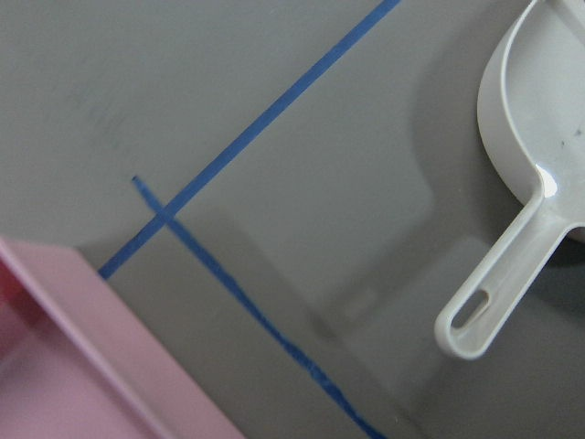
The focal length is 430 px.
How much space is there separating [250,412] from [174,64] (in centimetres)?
27.6

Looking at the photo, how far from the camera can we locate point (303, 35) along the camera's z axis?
0.339 metres

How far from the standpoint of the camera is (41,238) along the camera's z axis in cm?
32.4

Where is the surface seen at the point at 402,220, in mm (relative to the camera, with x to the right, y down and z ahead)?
(87, -1, 336)

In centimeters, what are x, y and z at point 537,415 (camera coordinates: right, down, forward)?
(19.3, 15.3, 33.4)

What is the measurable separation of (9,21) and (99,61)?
0.251 ft

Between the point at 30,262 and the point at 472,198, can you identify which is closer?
the point at 30,262

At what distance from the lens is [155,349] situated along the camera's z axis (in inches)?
12.04

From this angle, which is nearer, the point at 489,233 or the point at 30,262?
the point at 30,262

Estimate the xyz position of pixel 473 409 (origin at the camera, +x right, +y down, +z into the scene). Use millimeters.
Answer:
(142, 147, 332)

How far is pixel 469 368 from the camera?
1.094 feet

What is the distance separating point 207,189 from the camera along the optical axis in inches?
13.05

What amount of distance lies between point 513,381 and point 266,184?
0.817 ft

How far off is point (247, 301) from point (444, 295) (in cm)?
15.5

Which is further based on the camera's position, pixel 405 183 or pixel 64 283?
pixel 405 183

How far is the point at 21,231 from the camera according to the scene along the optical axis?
324 millimetres

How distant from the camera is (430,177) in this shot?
1.109 ft

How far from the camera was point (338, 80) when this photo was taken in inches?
13.33

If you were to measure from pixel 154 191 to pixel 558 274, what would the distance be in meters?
0.326

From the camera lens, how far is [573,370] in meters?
0.336

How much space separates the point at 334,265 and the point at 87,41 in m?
0.260
